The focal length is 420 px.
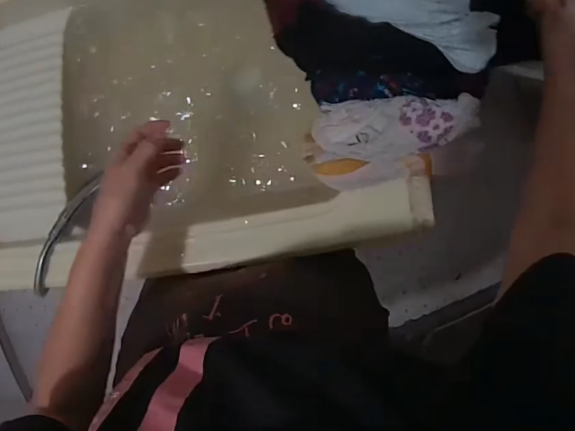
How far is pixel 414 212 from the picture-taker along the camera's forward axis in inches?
21.79

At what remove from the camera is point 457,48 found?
1.432 ft

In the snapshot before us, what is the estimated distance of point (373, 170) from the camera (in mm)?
525

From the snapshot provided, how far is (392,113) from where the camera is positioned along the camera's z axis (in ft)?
1.517

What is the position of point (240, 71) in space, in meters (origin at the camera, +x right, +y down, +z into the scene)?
(-0.074, -0.220, 0.616)

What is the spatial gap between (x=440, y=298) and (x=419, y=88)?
1.090 m

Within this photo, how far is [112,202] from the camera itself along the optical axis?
1.257 ft

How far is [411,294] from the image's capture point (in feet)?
4.633

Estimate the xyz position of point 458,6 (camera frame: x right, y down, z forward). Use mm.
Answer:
(205, -247, 428)

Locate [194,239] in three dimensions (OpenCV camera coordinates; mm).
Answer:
(-127, 34, 565)

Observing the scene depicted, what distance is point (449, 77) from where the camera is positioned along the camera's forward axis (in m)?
0.492

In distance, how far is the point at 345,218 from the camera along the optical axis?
56.3cm

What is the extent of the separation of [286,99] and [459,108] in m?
0.266

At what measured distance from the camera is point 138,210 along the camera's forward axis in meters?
0.418
